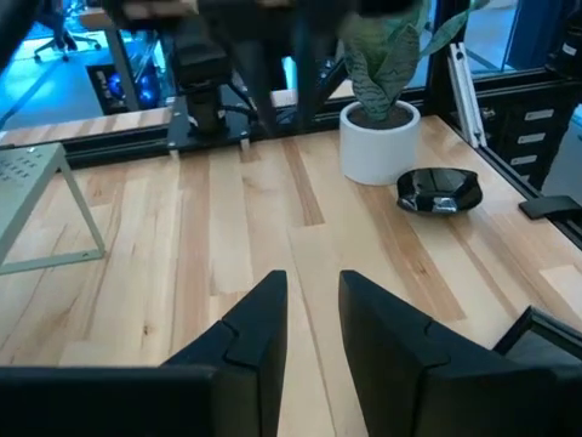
Question: Tell me the distance from the viewpoint to pixel column 304, row 95.
Answer: Estimated at 22.6 centimeters.

Question: Which is at a greater distance from the camera, pixel column 384, row 342 or pixel column 29, row 120?
Answer: I'd go with pixel column 29, row 120.

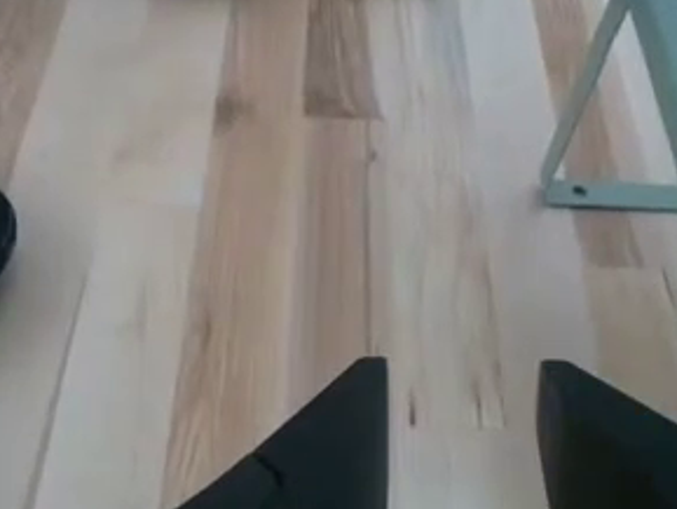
Question: Tell me the distance from the viewpoint to pixel column 633, row 254.
Answer: Estimated at 34.6 centimeters.

Question: Which is at a greater distance from the camera, pixel column 333, row 348 or pixel column 429, row 85?
Answer: I'd go with pixel column 429, row 85.

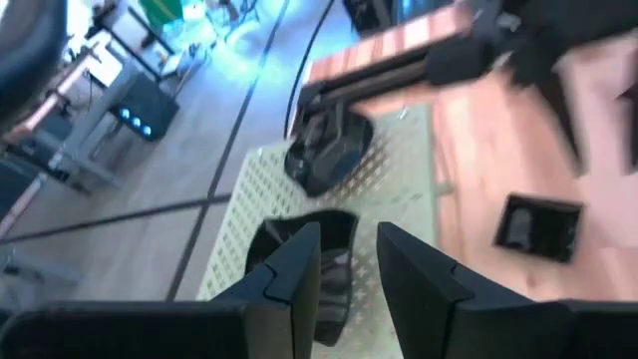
Question: Tell me the distance from the viewpoint to pixel column 533, row 125.
Answer: Estimated at 37.6 centimeters.

Question: Which is at a greater distance from the camera, pixel column 443, row 320 or pixel column 121, row 104?
Answer: I'd go with pixel column 121, row 104.

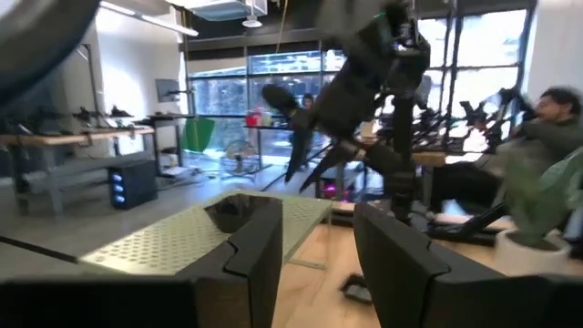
Question: Tell me the distance from the viewpoint to pixel column 189, row 60.
Answer: Estimated at 507.0 centimeters.

Question: Which is at a greater distance from the camera, pixel column 560, row 65 or pixel column 157, row 35?
Answer: I'd go with pixel column 157, row 35.

